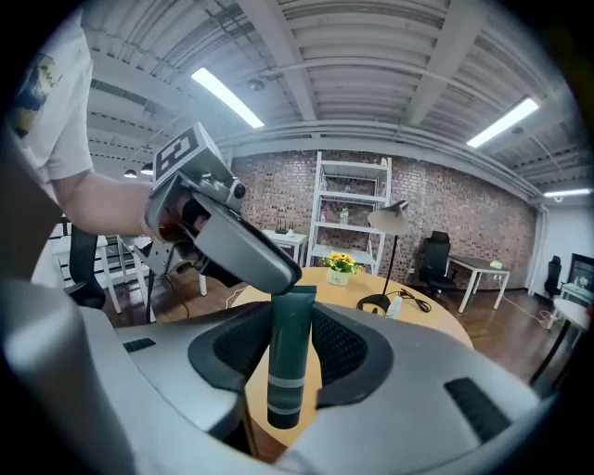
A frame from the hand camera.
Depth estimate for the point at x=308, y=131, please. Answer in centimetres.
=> approximately 214.4 centimetres
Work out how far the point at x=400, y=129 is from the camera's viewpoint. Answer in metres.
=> approximately 1.525 metres
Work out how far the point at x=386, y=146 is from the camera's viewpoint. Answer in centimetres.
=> approximately 203.6 centimetres
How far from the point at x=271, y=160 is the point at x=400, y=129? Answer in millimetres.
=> approximately 2441 millimetres
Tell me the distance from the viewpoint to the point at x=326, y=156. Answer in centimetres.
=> approximately 242.5 centimetres
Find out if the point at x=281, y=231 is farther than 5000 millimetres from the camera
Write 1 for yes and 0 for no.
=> 0
